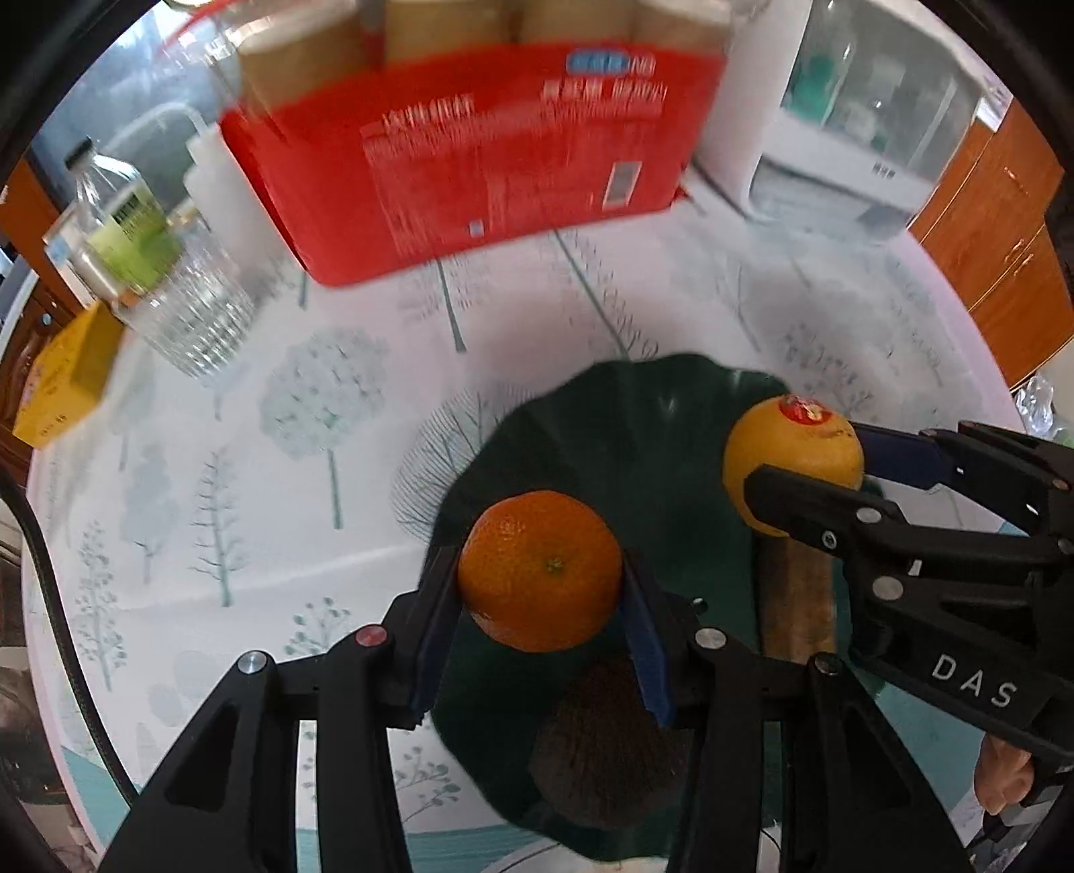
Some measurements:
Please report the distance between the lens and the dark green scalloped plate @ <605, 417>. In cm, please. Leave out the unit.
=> 19
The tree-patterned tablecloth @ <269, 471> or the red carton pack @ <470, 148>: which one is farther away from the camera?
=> tree-patterned tablecloth
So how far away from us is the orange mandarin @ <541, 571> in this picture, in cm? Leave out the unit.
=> 10
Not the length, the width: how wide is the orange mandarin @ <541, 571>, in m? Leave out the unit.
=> 0.04
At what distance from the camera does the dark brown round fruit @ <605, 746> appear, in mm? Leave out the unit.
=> 104
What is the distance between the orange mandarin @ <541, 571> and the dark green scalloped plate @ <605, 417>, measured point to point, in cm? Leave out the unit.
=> 11
